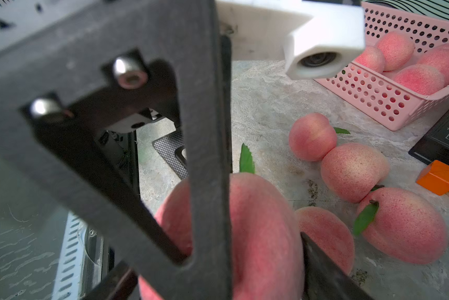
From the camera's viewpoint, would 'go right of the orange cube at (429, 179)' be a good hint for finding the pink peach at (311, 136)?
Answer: No.
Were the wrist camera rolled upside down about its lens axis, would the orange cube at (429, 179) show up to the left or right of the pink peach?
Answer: Left.
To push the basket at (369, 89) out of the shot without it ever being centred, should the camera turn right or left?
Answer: Left.
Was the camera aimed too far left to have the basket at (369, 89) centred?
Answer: Yes.
